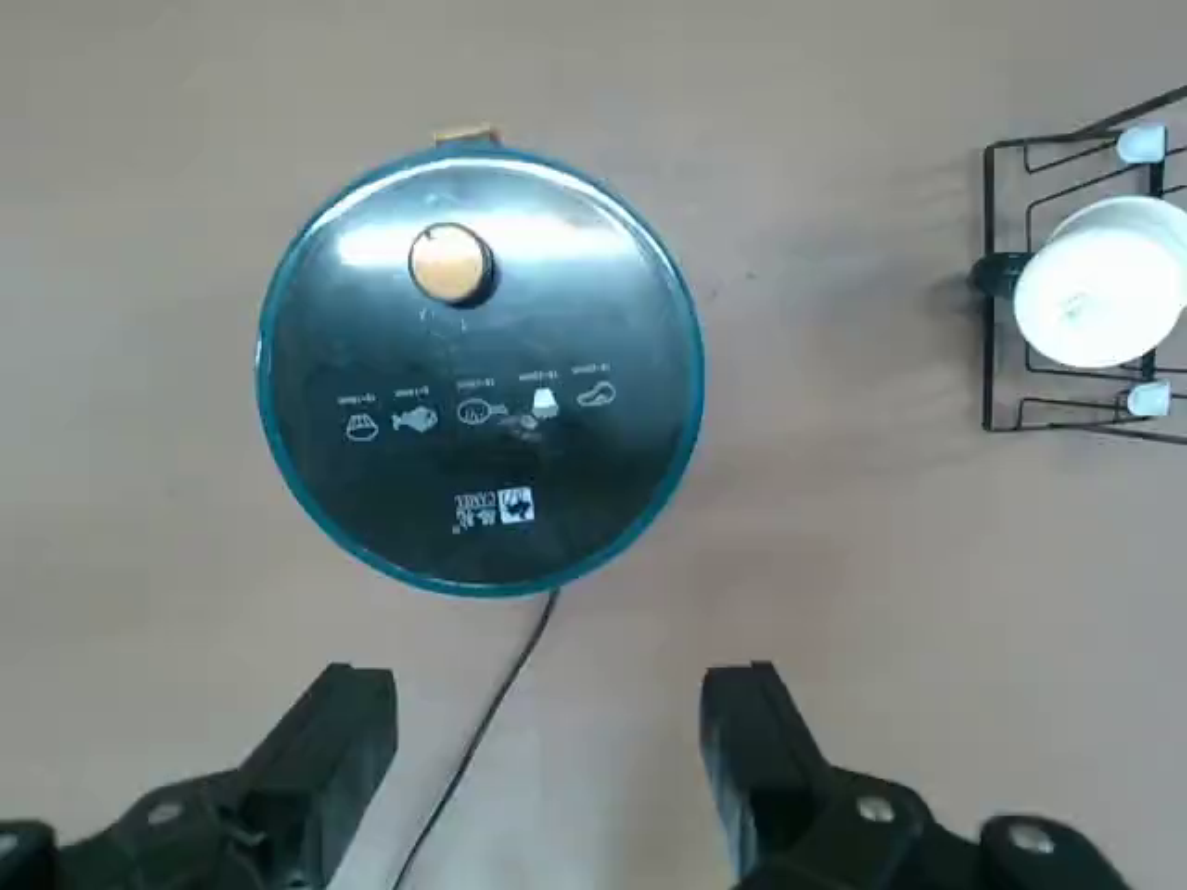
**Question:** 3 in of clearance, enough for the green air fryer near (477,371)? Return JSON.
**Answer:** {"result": false}

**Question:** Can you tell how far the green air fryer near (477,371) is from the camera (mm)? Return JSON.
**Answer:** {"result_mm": 330}

